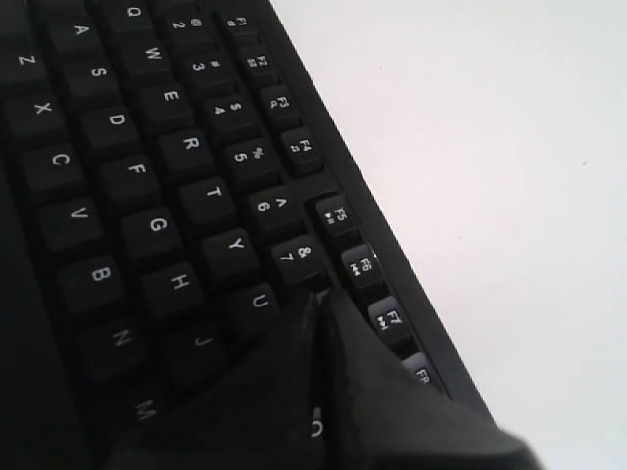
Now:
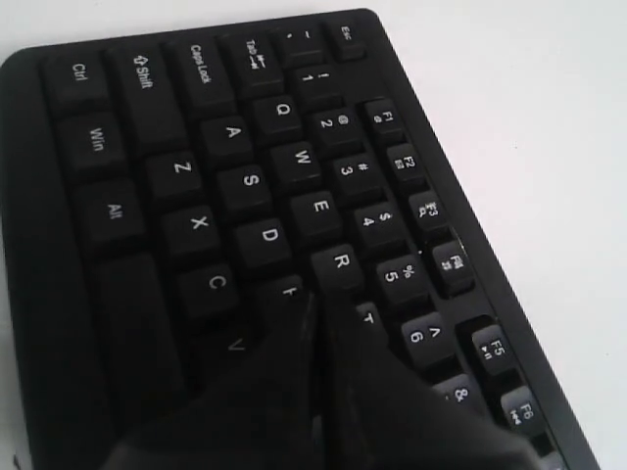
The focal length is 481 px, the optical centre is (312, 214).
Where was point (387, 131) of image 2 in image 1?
[241, 34]
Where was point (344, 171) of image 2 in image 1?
[196, 67]
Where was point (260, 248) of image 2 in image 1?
[107, 130]
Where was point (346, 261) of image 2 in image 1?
[196, 144]
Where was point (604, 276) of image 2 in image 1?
[461, 174]
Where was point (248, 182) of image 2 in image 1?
[96, 74]
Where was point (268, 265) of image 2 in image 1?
[116, 146]
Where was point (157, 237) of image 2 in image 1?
[0, 121]
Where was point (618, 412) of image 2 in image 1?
[471, 286]
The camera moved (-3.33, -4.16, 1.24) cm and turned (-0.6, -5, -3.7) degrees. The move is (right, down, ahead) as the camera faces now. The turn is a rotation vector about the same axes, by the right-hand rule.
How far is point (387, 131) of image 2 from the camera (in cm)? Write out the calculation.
Same point in image 1: (241, 34)
Lens distortion: small
Without the rotation = (241, 34) rotated by (0.6, 5, 3.7) degrees = (295, 27)
Parallax in y = 27 - 131 = -104 px
Pixels from centre = 27 - 214 = -187 px
Depth = (focal length * move down - pixels from centre * move ahead) / parallax = (481 * (-4.16) - (-187) * 1.24) / (-104) = (-2000.96 - (-231.88)) / (-104) = -1769.08 / (-104) = 17.0 cm
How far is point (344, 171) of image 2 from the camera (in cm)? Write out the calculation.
Same point in image 1: (196, 67)
Lens distortion: small
Without the rotation = (196, 67) rotated by (0.6, 5, 3.7) degrees = (249, 58)
Parallax in y = 58 - 171 = -113 px
Pixels from centre = 58 - 214 = -156 px
Depth = (focal length * move down - pixels from centre * move ahead) / parallax = (481 * (-4.16) - (-156) * 1.24) / (-113) = (-2000.96 - (-193.44)) / (-113) = -1807.52 / (-113) = 16.0 cm
